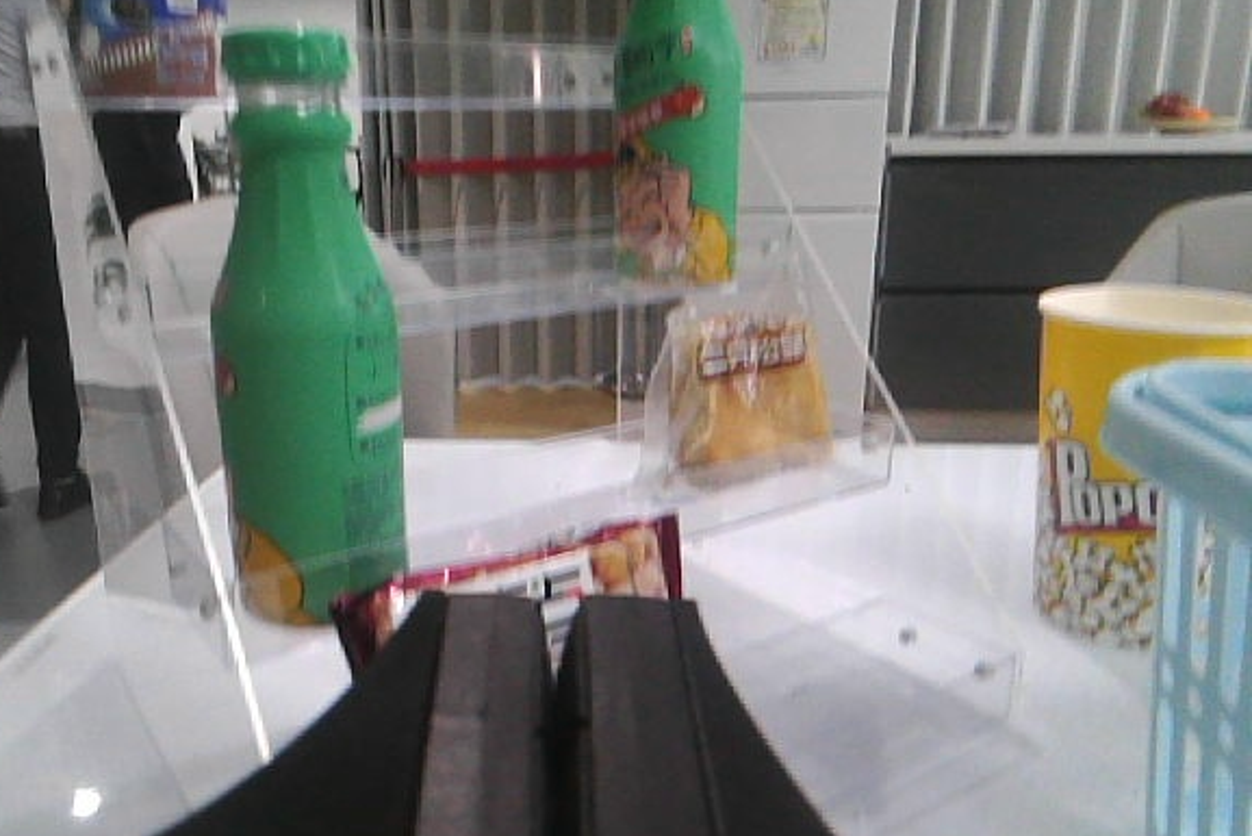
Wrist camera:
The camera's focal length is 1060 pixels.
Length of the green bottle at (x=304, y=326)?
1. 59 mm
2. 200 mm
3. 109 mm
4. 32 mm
2
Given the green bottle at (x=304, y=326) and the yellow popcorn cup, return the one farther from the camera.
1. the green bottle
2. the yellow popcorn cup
2
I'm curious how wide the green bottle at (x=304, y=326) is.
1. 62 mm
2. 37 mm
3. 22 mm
1
